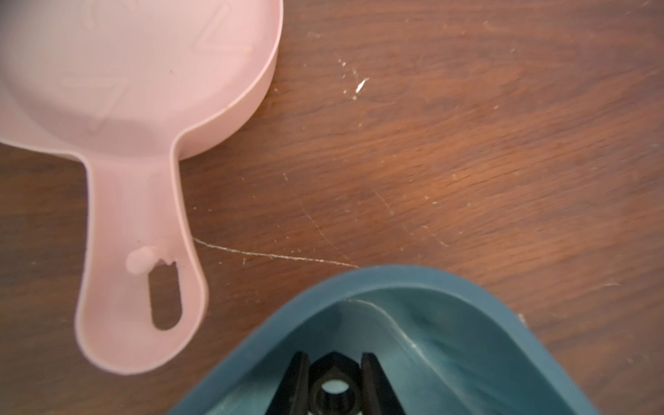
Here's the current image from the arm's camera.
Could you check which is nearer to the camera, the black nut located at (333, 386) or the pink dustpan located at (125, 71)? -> The black nut, by the look of it.
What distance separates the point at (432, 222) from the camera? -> It's roughly 13.0 cm from the lens.
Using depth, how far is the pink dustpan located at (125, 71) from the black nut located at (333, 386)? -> roughly 16.3 cm
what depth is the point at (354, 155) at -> Somewhere near 12.8 cm.
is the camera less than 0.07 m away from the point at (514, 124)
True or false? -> false
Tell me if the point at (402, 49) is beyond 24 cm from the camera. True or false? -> false
